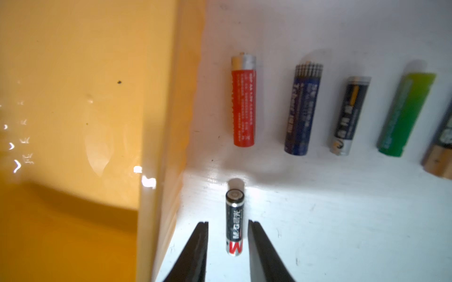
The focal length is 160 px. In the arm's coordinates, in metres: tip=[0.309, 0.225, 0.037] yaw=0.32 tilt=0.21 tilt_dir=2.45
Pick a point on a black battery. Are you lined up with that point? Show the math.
Black battery: at (234, 224)
Going straight down, the gripper lands at: (228, 213)
Offset right in the picture ~ 0.004 m
Offset up in the picture ~ -0.009 m
Picture right, in the arm's axes = (cos(yaw), sin(yaw)) = (cos(0.32), sin(0.32)) = (0.949, 0.315)
Picture up, in the arm's axes = (-sin(yaw), cos(yaw)) = (-0.315, 0.949)
Move = offset right * picture right + offset up * picture up = 0.004 * (0.949, 0.315) + (-0.009) * (-0.315, 0.949) = (0.007, -0.007) m
Goal = tip + move = (0.309, 0.225) + (0.007, -0.007) = (0.316, 0.218) m
Distance to move = sqrt(0.007**2 + (-0.007)**2) = 0.010 m
Lined up (within 0.02 m)? 0.010 < 0.02, so yes
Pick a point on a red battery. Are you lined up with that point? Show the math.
Red battery: at (243, 107)
Going straight down, the gripper lands at: (228, 213)
Offset right in the picture ~ 0.007 m
Offset up in the picture ~ 0.067 m
Picture right, in the arm's axes = (cos(yaw), sin(yaw)) = (cos(0.32), sin(0.32)) = (0.949, 0.315)
Picture up, in the arm's axes = (-sin(yaw), cos(yaw)) = (-0.315, 0.949)
Move = offset right * picture right + offset up * picture up = 0.007 * (0.949, 0.315) + 0.067 * (-0.315, 0.949) = (-0.014, 0.066) m
Goal = tip + move = (0.309, 0.225) + (-0.014, 0.066) = (0.295, 0.291) m
Distance to move = sqrt((-0.014)**2 + 0.066**2) = 0.067 m
Lined up (within 0.02 m)? 0.067 >= 0.02, so no
